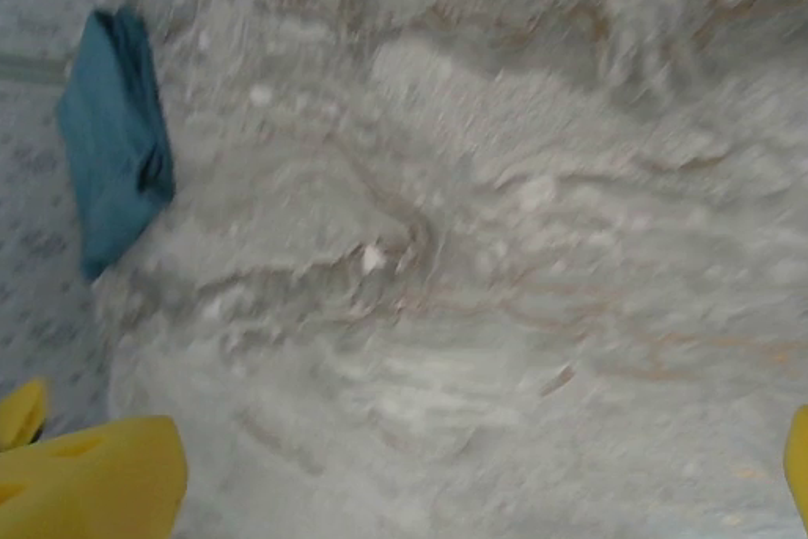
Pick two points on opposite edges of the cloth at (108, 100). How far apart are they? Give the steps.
True span ~ 23.0 cm
Endpoints: (94, 11), (132, 244)
Span in pixels = sqrt((132 - 94)**2 + (244 - 11)**2) = 236 px
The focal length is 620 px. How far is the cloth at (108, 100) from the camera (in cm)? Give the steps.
Distance from the camera = focal length * true span / span in pixels = 620 * 23.0 / 236 = 60.4 cm
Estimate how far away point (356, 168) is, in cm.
39.7
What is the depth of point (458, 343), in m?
0.339
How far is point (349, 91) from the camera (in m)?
0.399
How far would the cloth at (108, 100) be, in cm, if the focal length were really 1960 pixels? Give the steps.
Distance from the camera = focal length * true span / span in pixels = 1960 * 23.0 / 236 = 191.0 cm
